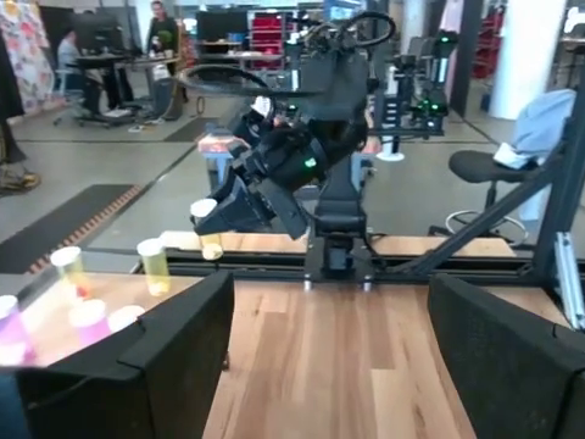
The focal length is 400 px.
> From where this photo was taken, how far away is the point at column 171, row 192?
3.37 m from the camera.
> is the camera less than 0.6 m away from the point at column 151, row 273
yes
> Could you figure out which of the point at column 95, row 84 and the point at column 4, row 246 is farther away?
That would be the point at column 95, row 84.
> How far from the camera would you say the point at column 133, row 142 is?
The camera is 4.82 m from the point at column 133, row 142.
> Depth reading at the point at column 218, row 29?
Approximately 5.42 m.
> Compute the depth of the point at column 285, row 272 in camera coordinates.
I'd say 0.73 m.
